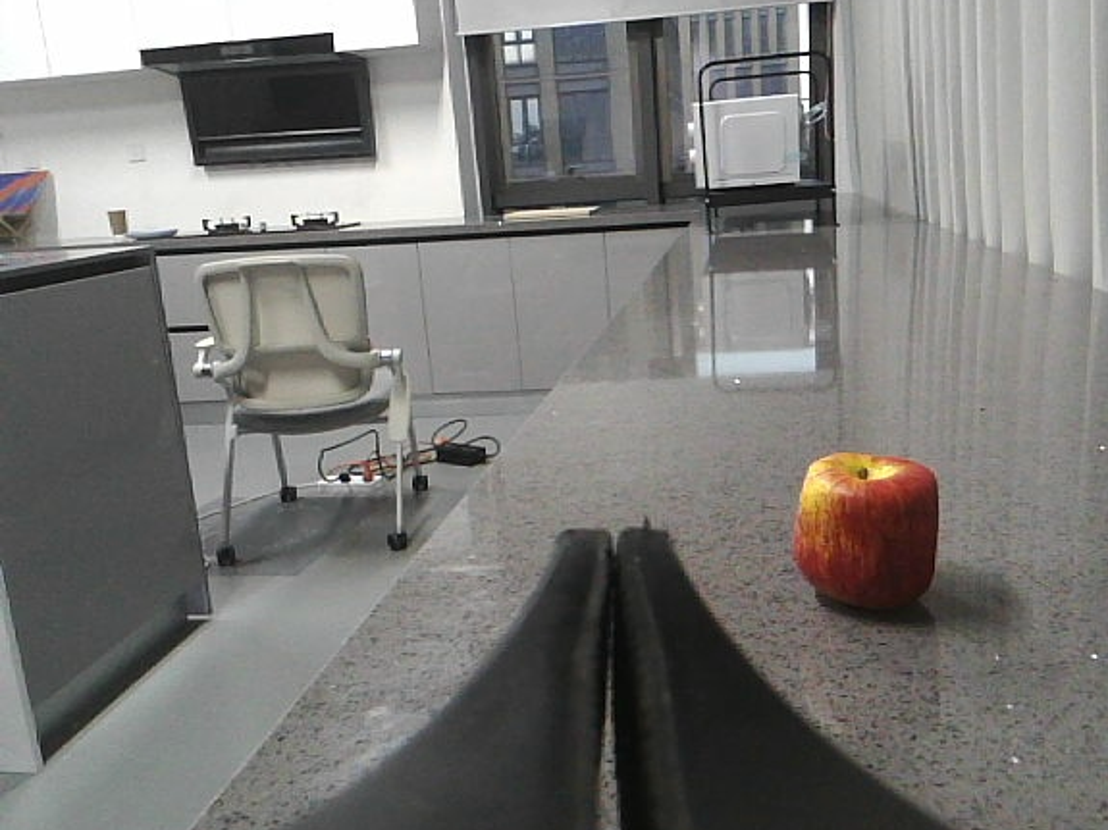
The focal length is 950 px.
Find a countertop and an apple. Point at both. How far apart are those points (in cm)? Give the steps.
Countertop: pixel (1080, 701), depth ≈ 35.5 cm
Apple: pixel (868, 532), depth ≈ 41.8 cm
Offset in the image plane ≈ 8.0 cm
Depth offset = 41.8 − 35.5 = 6.3 cm
Distance = √(offset in the image plane² + depth offset²) = √(8.0² + 6.3²) = 10.2 cm
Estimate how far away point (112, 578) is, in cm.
208.9
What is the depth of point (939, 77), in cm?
213.6
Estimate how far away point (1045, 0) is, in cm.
146.1
